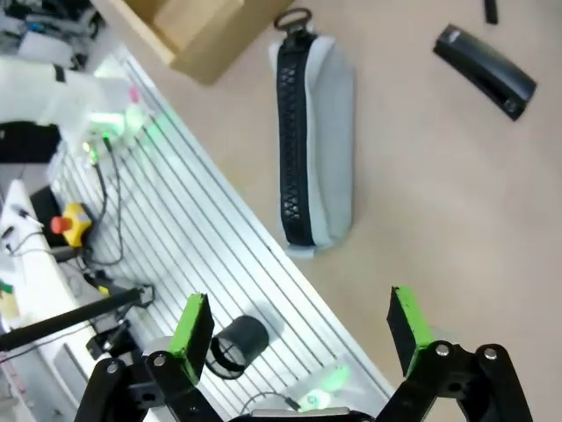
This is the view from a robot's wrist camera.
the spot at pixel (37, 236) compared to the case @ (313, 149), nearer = case @ (313, 149)
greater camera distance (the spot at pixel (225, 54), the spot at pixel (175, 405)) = spot at pixel (225, 54)
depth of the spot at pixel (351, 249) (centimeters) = 35
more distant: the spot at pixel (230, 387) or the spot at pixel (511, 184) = spot at pixel (230, 387)
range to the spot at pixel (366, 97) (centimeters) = 33
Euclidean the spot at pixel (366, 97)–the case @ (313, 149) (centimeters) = 12
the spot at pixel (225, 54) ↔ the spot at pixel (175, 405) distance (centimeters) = 37
